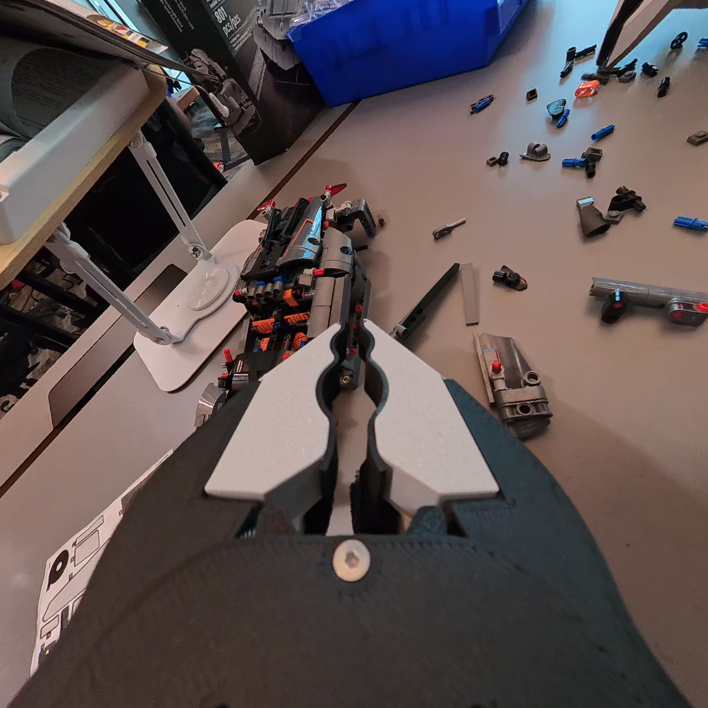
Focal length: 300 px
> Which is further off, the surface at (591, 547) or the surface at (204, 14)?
the surface at (204, 14)
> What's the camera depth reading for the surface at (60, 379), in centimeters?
about 43.3 centimetres
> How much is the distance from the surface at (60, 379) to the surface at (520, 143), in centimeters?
about 64.3 centimetres
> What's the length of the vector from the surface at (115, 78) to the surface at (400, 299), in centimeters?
about 29.1 centimetres
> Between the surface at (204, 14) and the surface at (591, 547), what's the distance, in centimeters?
about 58.7 centimetres
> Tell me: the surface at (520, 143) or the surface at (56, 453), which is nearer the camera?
the surface at (520, 143)
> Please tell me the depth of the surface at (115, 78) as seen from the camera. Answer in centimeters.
about 24.0 centimetres
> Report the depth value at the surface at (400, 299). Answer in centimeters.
about 24.1 centimetres
